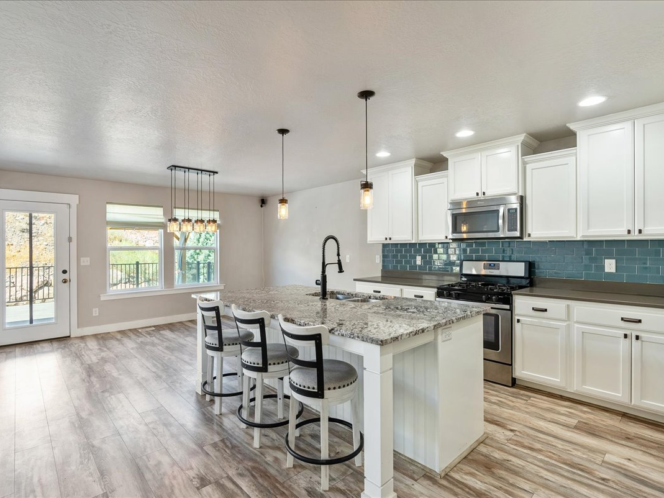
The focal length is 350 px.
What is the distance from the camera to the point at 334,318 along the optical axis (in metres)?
2.12

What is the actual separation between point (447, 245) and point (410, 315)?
2437 mm

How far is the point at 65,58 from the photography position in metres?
1.91

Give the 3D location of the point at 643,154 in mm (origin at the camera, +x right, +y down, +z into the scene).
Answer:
(2425, -739, 2828)

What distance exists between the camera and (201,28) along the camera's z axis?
1.70 m

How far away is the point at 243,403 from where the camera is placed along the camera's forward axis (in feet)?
8.68

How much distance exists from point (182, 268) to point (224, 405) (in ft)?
12.7

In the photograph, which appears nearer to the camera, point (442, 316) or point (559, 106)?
point (442, 316)

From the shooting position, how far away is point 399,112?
9.29ft

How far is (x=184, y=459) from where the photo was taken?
7.12ft

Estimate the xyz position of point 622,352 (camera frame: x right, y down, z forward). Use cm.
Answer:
(224, 80, 280)

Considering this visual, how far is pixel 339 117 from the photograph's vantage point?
2893mm

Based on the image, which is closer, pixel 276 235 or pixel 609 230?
pixel 609 230

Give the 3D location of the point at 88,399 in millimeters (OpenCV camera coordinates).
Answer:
(-2160, 1334, 3026)

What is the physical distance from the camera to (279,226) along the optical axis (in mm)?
6876

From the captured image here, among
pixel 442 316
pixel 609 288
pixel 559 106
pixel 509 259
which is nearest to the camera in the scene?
pixel 442 316

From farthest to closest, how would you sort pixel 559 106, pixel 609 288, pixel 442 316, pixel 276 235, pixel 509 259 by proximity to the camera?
pixel 276 235
pixel 509 259
pixel 609 288
pixel 559 106
pixel 442 316

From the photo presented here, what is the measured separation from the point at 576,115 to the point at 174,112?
3265mm

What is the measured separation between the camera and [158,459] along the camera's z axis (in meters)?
2.17

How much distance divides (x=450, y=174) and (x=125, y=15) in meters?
3.33

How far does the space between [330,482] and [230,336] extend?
1296 mm

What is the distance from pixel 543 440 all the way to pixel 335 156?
10.6 feet

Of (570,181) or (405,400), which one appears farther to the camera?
(570,181)
